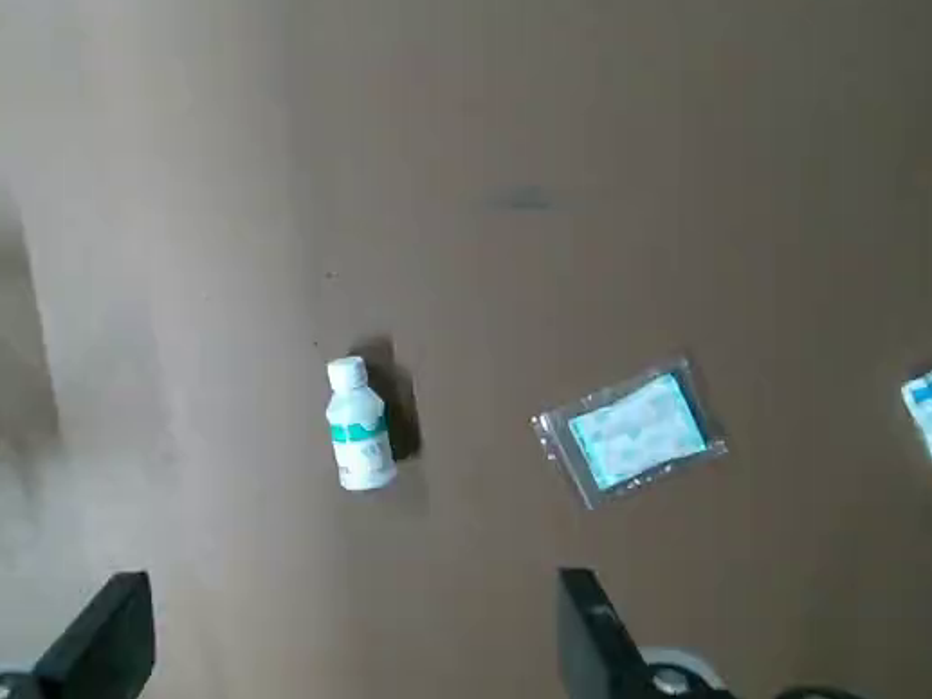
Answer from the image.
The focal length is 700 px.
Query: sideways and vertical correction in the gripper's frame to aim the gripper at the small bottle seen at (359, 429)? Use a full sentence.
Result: In the gripper frame, pointing the fingers straight at the small bottle seen at (359, 429) calls for a shift of 0.023 m left and 0.062 m down.
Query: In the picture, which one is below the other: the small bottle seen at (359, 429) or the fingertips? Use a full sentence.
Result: The fingertips appear below the small bottle seen at (359, 429) in the picture.
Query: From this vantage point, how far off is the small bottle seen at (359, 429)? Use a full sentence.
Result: The small bottle seen at (359, 429) has a depth from the camera of 0.530 m.
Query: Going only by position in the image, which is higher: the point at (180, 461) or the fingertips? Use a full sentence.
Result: The point at (180, 461) is higher in the image.
